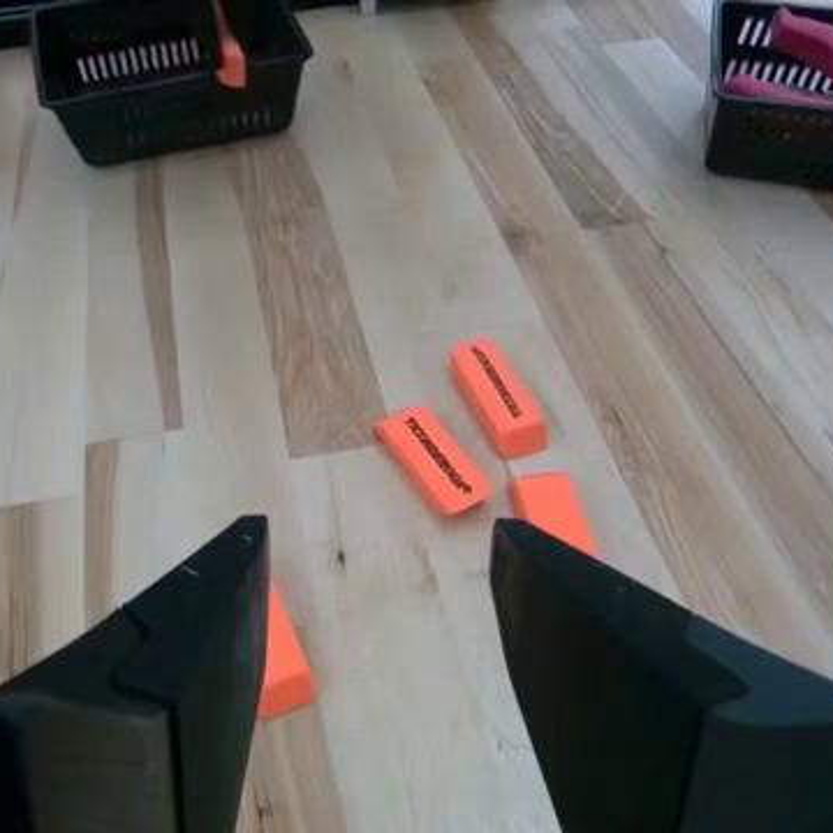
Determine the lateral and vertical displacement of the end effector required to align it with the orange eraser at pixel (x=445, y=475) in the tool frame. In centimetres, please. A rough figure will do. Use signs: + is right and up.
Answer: 4, -7
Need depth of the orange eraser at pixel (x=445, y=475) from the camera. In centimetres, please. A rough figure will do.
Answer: 30
